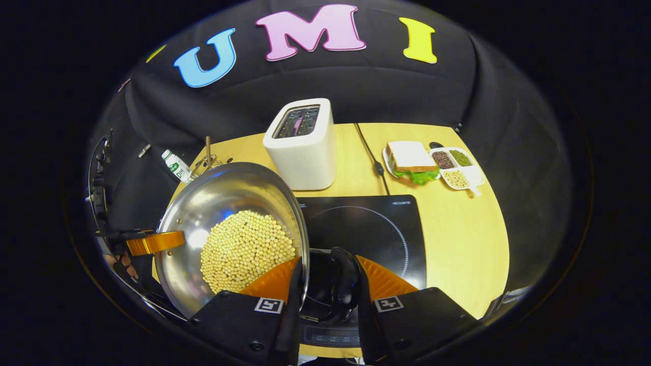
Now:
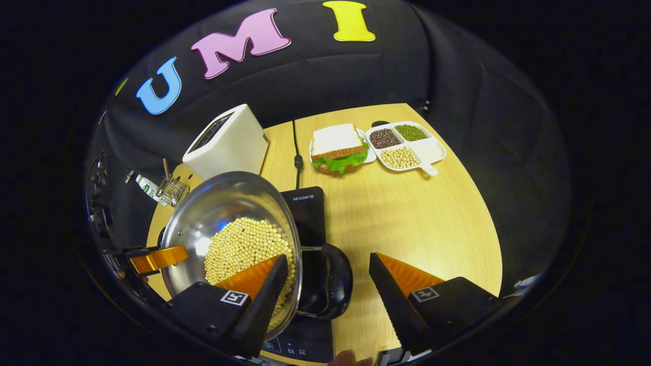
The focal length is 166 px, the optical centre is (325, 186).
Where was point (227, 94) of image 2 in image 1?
[286, 82]
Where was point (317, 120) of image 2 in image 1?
[379, 129]
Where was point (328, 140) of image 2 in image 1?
[406, 154]
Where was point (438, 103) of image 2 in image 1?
[469, 128]
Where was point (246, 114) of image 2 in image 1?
[330, 110]
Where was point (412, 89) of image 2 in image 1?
[452, 112]
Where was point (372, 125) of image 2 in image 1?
[430, 145]
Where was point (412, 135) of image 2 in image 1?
[461, 161]
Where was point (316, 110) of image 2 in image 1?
[370, 116]
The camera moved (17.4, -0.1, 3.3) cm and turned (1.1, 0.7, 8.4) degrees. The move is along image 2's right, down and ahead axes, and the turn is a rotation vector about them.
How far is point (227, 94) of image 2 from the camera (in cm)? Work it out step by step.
Same point in image 1: (286, 82)
Lens distortion: too large to triangulate
Depth ≈ 48.1 cm
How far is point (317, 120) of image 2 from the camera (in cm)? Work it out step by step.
Same point in image 1: (379, 129)
Lens distortion: too large to triangulate
Depth ≈ 48.7 cm
